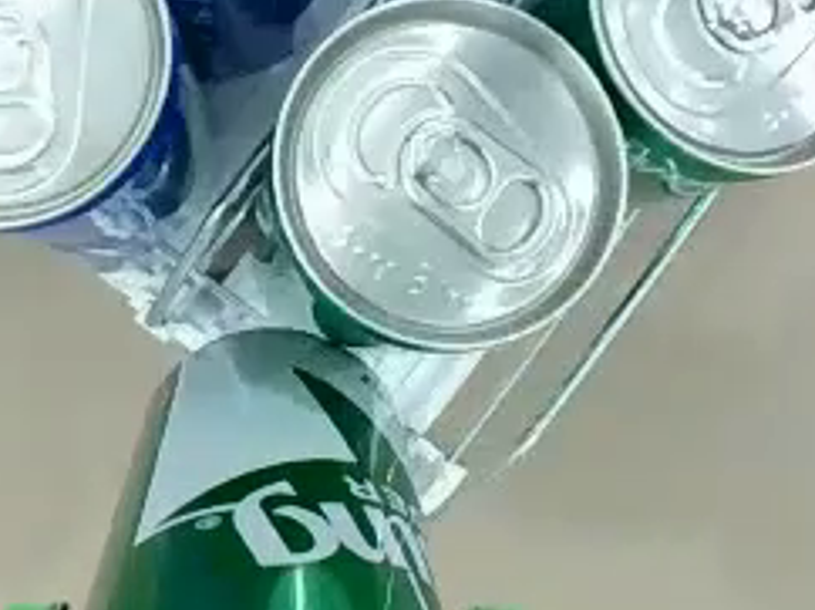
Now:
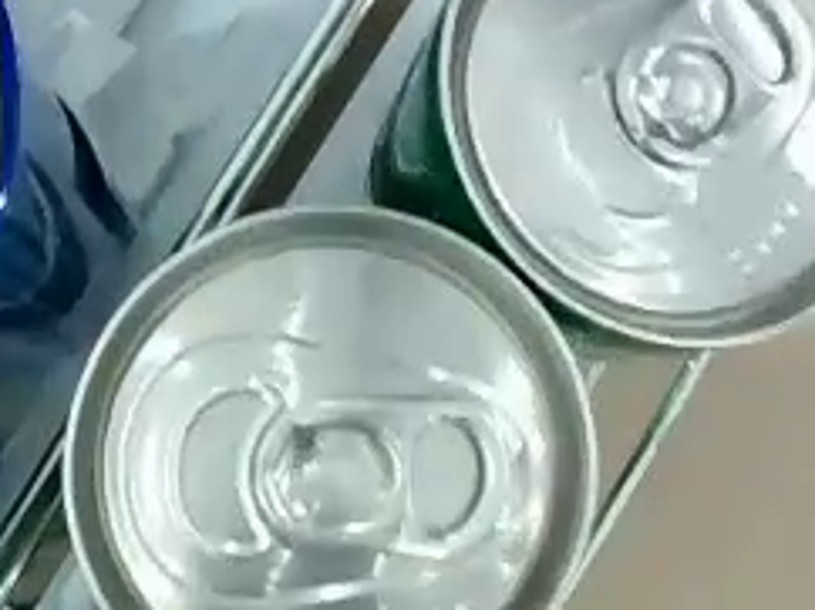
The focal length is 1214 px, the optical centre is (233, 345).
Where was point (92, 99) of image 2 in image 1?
out of view
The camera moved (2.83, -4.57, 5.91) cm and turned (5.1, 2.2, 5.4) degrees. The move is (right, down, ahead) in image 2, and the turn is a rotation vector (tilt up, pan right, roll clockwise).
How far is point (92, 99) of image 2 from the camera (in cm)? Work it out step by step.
Match in image 1: out of view, so can't triangulate
Estimated depth ~ 25.5 cm
